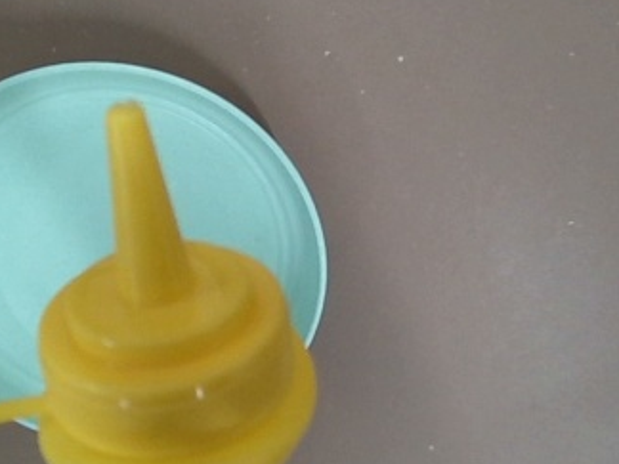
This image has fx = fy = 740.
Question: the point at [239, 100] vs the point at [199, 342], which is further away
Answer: point at [239, 100]

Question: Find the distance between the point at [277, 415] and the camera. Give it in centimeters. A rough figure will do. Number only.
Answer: 14

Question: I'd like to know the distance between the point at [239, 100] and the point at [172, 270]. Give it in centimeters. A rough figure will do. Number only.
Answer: 18

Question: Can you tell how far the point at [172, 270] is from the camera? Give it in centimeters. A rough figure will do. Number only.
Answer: 17

